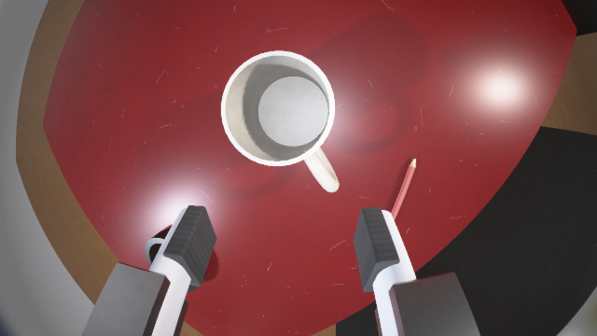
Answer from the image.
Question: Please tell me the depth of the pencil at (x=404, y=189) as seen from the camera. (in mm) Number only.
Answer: 197

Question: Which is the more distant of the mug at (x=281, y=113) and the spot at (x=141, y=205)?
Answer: spot at (x=141, y=205)

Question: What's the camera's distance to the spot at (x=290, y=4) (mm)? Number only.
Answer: 175

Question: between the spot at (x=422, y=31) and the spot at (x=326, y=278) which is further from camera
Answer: spot at (x=326, y=278)

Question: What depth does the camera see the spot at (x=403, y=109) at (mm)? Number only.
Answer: 187

